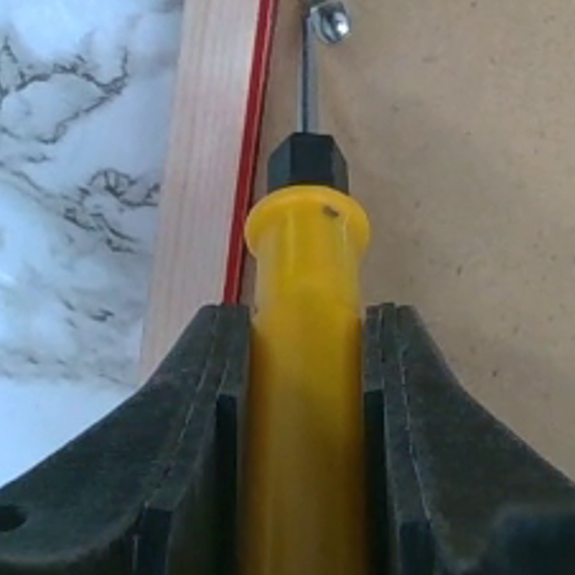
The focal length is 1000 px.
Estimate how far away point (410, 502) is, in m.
0.077
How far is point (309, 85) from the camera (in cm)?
20.1
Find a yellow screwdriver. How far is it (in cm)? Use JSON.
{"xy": [304, 477], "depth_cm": 8.5}
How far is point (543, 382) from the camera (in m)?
0.197
